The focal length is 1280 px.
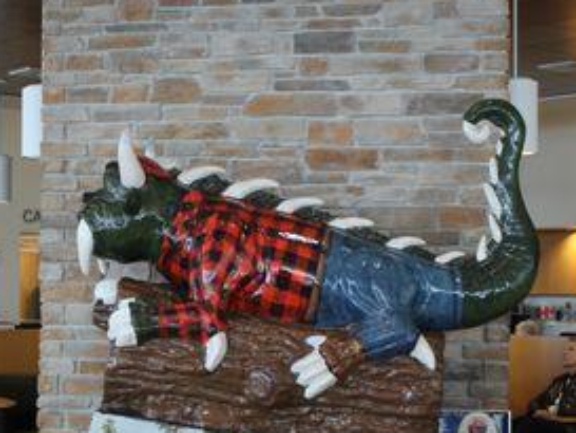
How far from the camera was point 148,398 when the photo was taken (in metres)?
5.03

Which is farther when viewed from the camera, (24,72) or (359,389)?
(24,72)

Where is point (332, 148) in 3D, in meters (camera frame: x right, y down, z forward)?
(0.19, -0.30, 5.70)

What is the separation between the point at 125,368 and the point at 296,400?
0.69 meters

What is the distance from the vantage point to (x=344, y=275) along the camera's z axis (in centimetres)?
509

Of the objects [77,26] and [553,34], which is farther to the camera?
[553,34]

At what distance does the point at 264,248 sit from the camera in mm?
5089

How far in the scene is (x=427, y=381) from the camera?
5057 millimetres

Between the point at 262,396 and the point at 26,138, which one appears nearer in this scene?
the point at 262,396

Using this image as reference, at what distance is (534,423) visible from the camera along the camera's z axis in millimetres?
8348

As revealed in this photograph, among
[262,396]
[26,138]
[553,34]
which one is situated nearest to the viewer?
[262,396]

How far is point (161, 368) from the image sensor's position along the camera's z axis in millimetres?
5013

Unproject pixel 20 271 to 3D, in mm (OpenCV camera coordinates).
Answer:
(-3308, 674, 15563)

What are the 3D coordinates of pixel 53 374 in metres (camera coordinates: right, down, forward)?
(-1.06, 0.72, 5.69)

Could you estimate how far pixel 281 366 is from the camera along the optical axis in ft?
16.3

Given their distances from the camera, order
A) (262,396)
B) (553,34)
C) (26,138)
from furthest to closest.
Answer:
(553,34)
(26,138)
(262,396)

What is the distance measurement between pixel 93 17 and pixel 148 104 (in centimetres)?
47

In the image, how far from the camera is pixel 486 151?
18.8ft

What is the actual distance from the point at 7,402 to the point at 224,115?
3.36m

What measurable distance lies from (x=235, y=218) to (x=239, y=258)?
0.57 ft

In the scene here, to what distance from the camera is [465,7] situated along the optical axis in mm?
5723

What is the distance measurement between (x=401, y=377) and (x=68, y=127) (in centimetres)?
190

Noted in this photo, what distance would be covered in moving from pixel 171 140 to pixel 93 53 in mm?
533
